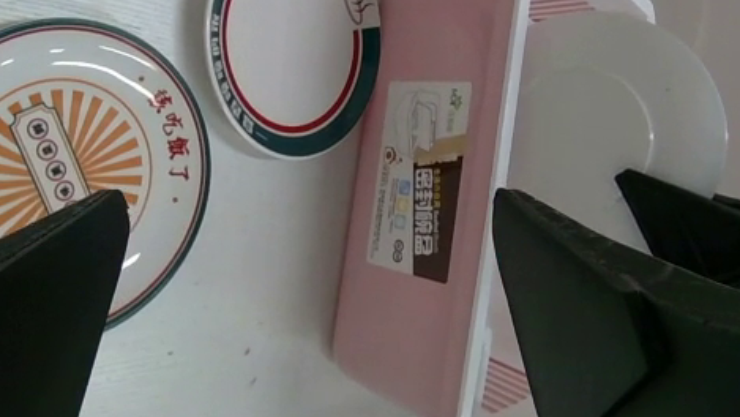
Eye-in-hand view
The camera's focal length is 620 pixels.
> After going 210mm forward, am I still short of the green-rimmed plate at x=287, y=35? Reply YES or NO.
YES.
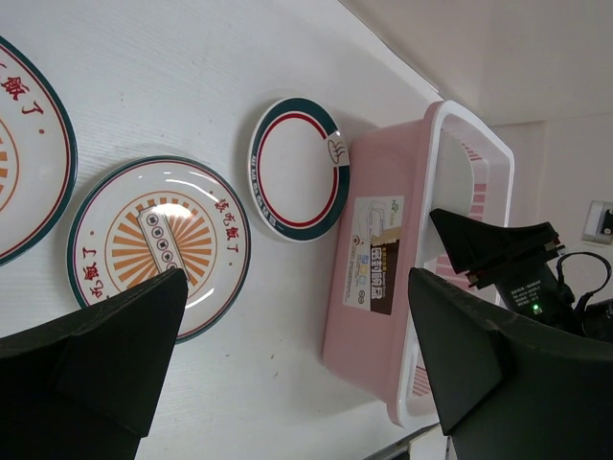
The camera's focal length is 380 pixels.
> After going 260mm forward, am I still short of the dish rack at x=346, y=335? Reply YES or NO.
NO.
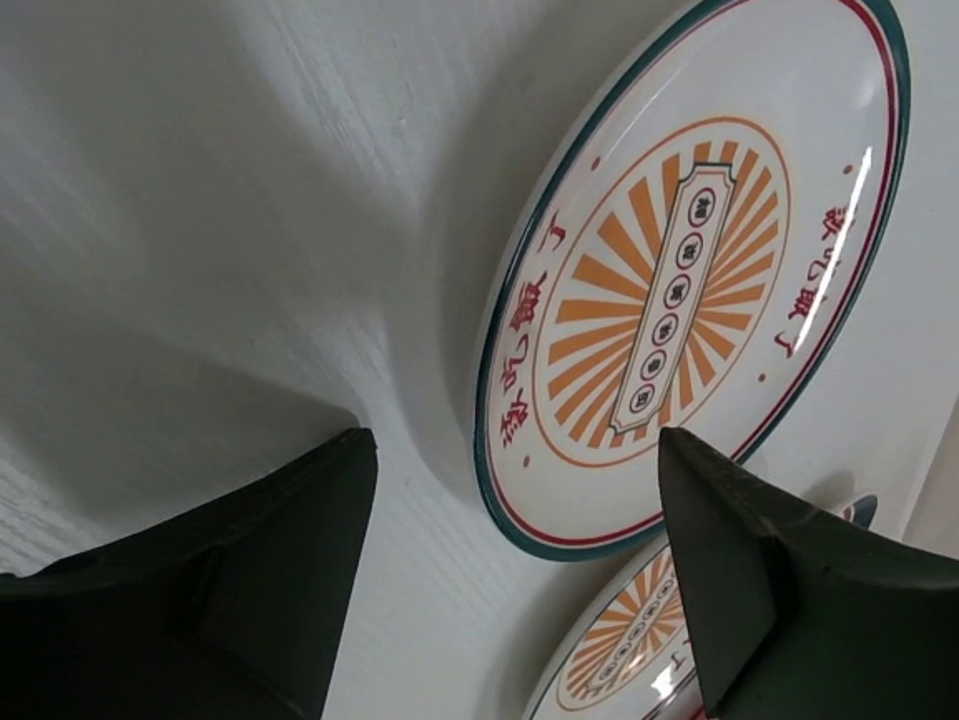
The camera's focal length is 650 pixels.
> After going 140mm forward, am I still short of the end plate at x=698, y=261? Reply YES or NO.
NO.
